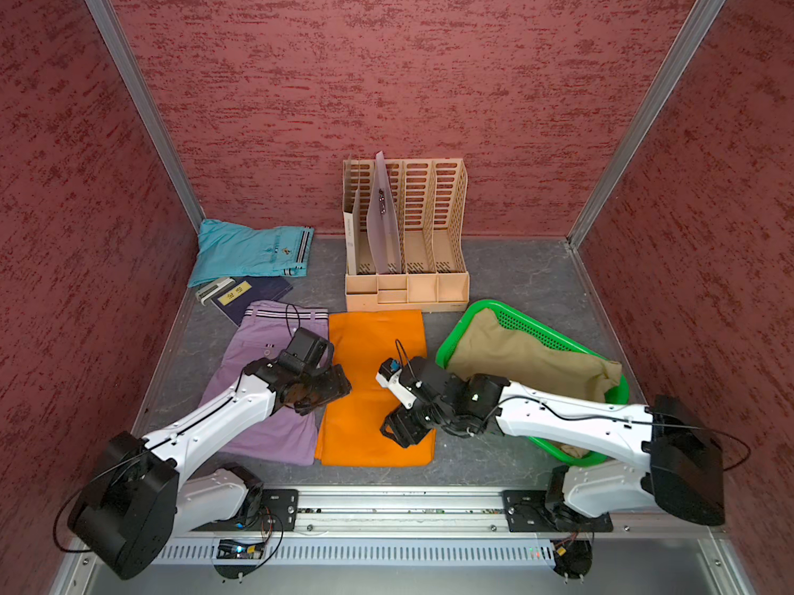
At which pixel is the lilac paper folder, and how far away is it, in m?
(384, 241), 1.201 m
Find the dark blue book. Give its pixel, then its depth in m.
(234, 303), 1.050 m
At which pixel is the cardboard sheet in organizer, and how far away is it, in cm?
(350, 219), 86.4 cm
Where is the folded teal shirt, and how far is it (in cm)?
(226, 250), 115.5 cm
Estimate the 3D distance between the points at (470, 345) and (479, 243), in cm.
42.5
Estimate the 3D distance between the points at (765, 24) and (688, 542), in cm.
96.9
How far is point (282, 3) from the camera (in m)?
0.764
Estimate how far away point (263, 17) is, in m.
0.782
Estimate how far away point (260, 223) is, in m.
1.226
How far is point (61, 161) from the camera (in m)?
0.690
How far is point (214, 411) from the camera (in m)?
0.511
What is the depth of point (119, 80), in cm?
84.6
